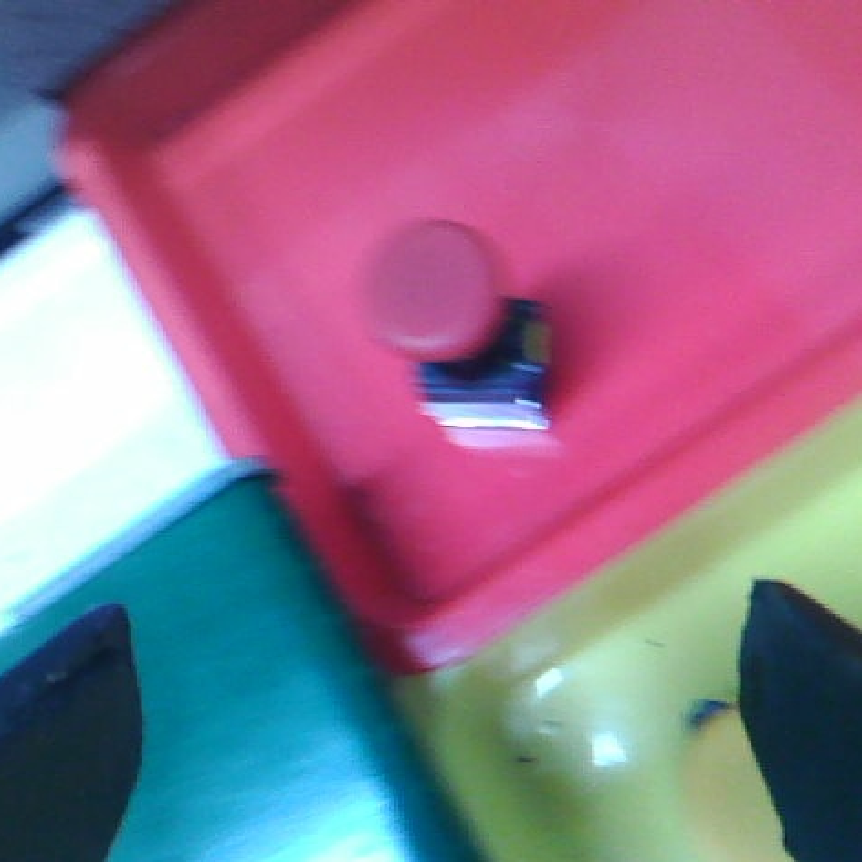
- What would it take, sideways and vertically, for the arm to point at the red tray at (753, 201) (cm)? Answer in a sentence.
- Centering the claw on the red tray at (753, 201) means moving it 10.2 centimetres right and 3.3 centimetres up.
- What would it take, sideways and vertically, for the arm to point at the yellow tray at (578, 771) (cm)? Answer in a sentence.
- Centering the claw on the yellow tray at (578, 771) means moving it 3.9 centimetres right and 11.6 centimetres down.
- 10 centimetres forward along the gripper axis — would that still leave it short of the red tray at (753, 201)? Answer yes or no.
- yes
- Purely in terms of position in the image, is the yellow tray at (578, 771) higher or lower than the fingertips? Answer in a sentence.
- The yellow tray at (578, 771) is lower in the image.
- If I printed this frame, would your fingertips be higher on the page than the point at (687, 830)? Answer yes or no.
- Yes.
